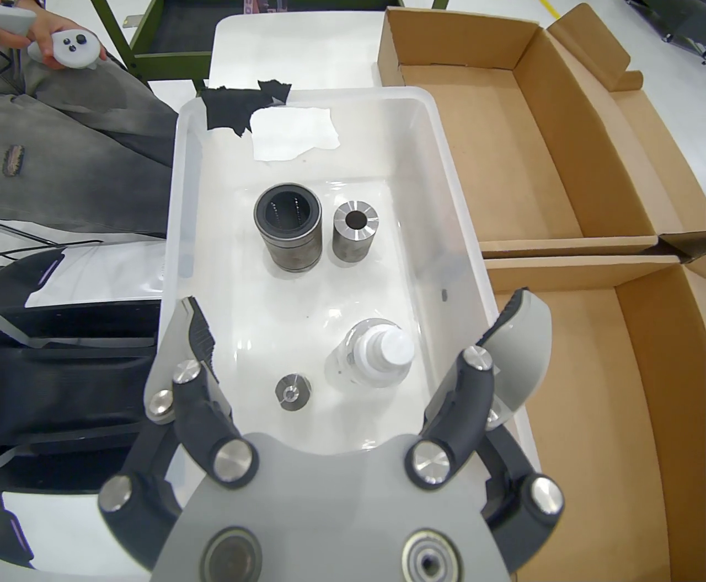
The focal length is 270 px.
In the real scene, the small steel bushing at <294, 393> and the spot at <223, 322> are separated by 9.9 cm, point to point.
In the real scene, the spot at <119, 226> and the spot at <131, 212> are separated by 4.0 cm, point to point.
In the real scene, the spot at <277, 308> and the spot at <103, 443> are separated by 52.2 cm, point to point.
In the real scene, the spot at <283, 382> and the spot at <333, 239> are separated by 12.9 cm, point to point.
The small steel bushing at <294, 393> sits 19.0 cm from the camera.
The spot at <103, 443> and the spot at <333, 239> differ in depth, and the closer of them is the spot at <333, 239>.
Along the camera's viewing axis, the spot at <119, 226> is 49.4 cm out.
